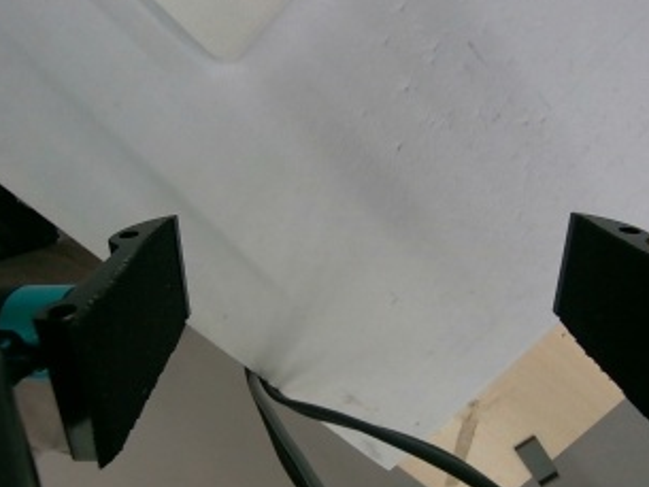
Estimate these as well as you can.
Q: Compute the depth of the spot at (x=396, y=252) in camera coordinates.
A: about 29.5cm
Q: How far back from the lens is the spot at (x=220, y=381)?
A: about 107.8cm
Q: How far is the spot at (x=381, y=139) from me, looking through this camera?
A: about 27.2cm
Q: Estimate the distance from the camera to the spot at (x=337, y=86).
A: about 26.0cm
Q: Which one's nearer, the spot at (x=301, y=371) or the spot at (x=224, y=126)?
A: the spot at (x=224, y=126)
